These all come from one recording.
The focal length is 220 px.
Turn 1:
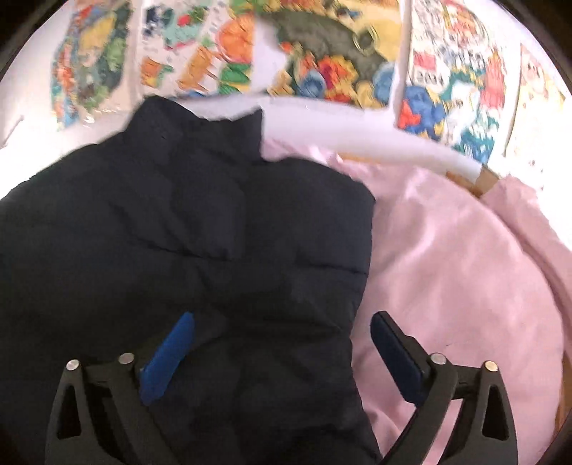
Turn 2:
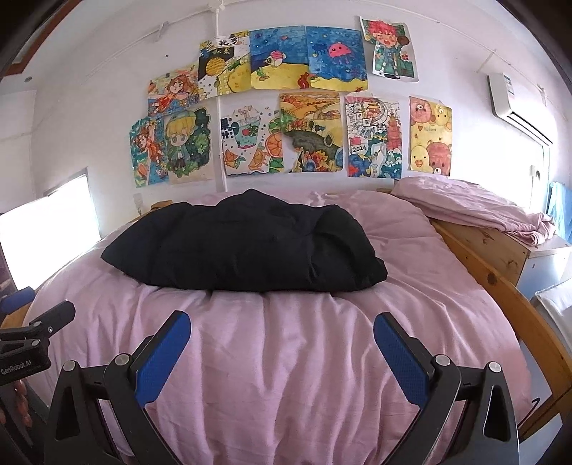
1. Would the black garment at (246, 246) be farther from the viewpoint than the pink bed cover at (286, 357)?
Yes
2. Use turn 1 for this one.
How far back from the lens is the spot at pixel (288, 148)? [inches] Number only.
13.1
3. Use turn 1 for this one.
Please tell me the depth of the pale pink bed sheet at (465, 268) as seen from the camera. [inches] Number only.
5.8
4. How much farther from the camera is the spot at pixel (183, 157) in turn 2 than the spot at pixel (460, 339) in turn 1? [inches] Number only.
31.0
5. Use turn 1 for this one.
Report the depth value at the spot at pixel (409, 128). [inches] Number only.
12.3
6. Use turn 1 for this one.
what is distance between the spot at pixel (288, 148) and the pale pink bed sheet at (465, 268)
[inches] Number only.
11.9
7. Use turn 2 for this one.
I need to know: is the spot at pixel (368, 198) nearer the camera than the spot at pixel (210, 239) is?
No
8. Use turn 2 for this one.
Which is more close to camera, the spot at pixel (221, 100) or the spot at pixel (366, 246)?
spot at pixel (366, 246)
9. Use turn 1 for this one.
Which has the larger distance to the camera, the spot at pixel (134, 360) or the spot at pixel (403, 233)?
spot at pixel (403, 233)
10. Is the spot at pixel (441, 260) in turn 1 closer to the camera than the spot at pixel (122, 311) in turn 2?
Yes
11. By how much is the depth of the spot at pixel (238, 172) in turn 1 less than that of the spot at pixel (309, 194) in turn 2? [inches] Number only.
25.1
